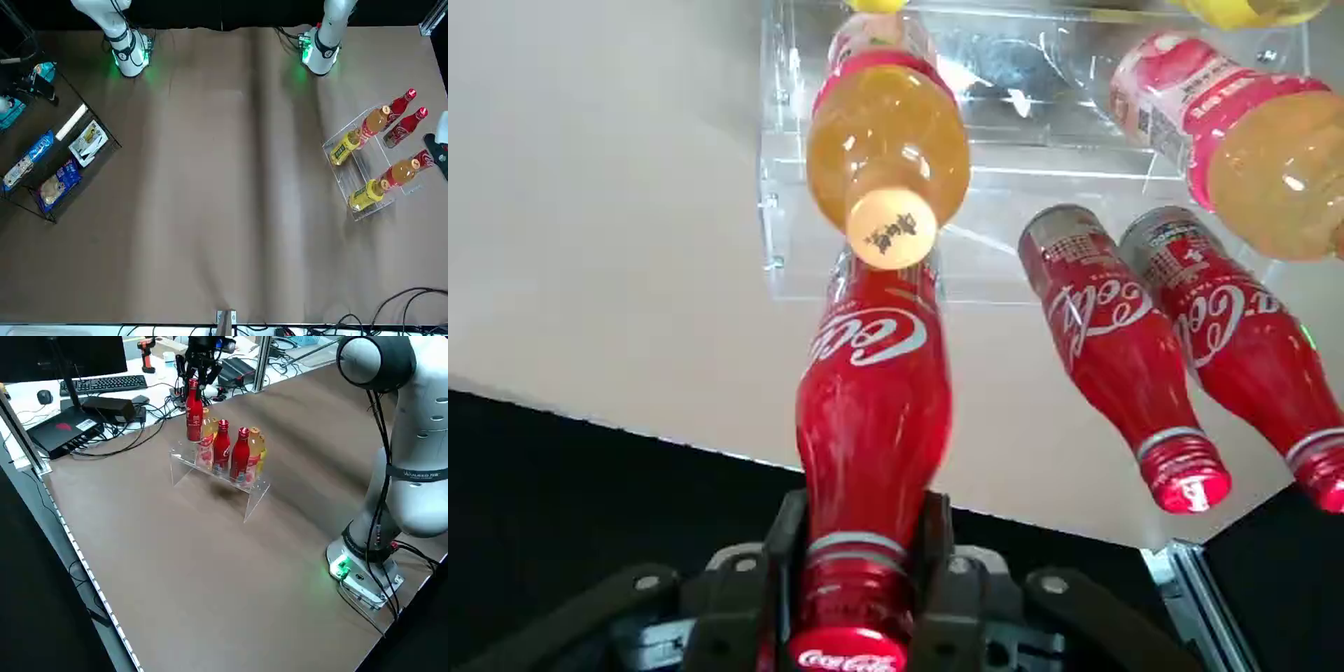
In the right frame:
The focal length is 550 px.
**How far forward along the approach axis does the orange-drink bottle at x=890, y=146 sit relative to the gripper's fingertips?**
Around 4.6 centimetres.

